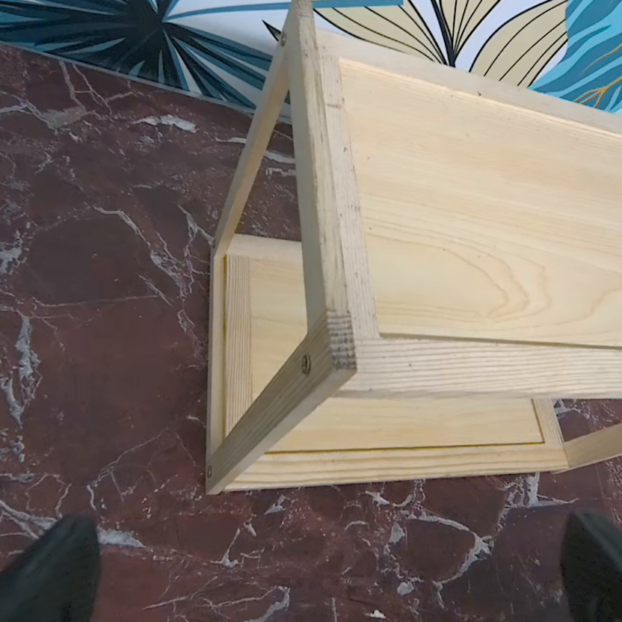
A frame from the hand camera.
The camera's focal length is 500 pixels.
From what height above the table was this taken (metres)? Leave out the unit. 0.370
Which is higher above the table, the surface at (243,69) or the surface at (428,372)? surface at (428,372)
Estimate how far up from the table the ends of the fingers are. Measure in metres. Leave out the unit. 0.270
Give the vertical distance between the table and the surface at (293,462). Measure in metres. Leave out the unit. 0.023
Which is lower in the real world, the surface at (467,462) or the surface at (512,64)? surface at (467,462)
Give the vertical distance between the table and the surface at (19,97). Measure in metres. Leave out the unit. 0.000
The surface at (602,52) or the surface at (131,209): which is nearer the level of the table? surface at (131,209)
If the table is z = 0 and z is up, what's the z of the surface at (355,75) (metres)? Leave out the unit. 0.215
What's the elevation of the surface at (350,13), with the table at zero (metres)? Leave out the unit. 0.114
